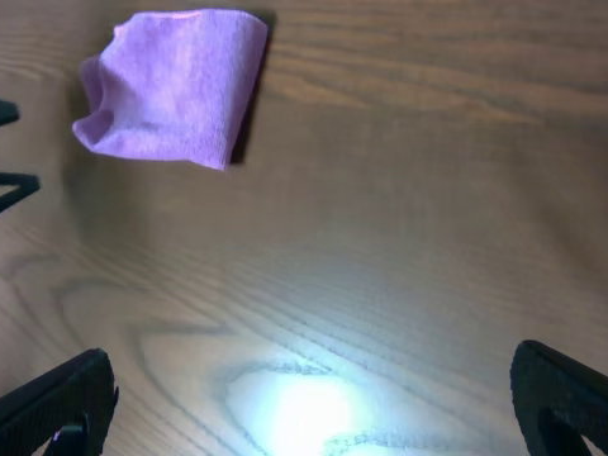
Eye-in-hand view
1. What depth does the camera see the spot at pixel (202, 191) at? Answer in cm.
About 33.9 cm.
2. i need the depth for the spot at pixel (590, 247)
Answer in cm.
About 21.7 cm.
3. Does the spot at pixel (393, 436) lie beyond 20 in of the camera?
No.
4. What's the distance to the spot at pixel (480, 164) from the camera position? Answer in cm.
About 24.7 cm.
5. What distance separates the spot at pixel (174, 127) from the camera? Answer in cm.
About 32.3 cm.
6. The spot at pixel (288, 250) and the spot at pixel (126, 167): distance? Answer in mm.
About 193 mm.
